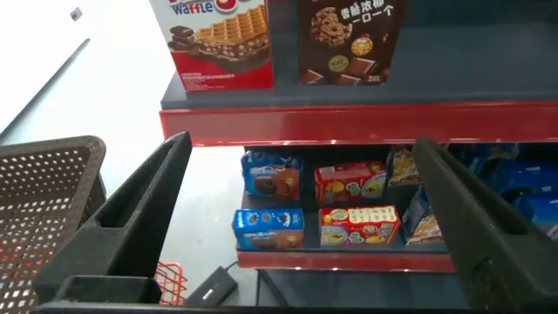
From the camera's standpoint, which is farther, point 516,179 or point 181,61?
point 516,179

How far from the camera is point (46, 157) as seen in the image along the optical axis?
331mm

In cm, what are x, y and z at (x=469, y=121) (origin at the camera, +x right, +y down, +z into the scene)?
(18.3, -3.7, 26.9)

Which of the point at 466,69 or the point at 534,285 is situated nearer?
the point at 534,285

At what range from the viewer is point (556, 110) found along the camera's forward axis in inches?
10.24

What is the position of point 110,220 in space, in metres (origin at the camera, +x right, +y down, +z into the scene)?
(-0.049, 0.017, 0.082)

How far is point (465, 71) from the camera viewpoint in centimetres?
28.5

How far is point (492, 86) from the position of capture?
0.883 ft

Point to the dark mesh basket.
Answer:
[44,192]

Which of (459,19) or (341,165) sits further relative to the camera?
(341,165)

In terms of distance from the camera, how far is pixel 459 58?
11.81 inches

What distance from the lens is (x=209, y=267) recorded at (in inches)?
42.46

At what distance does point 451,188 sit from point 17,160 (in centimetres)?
43.9

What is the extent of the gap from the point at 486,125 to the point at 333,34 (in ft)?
0.57

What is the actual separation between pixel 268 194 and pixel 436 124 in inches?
16.68

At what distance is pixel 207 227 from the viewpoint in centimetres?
118.3

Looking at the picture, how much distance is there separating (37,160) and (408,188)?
2.120 ft

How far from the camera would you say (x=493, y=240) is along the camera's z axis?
7.7cm
